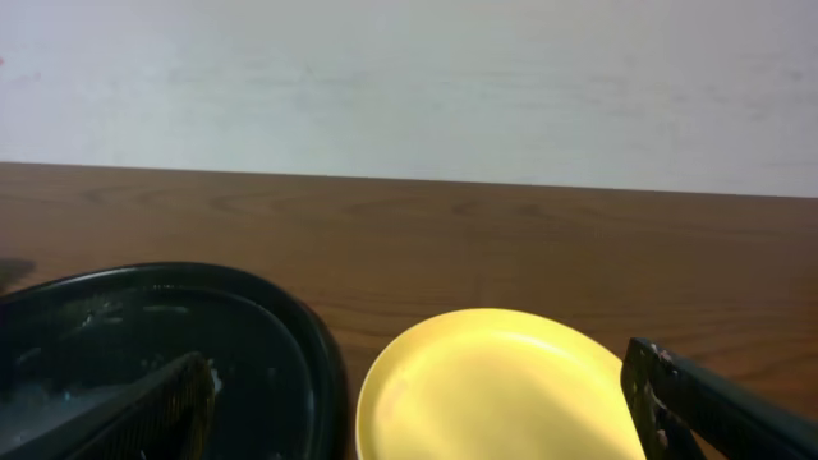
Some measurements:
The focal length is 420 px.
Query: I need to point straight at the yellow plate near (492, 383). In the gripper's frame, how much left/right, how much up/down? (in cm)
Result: right: 6.1 cm / down: 15.3 cm
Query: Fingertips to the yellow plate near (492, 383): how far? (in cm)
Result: approximately 22.3 cm
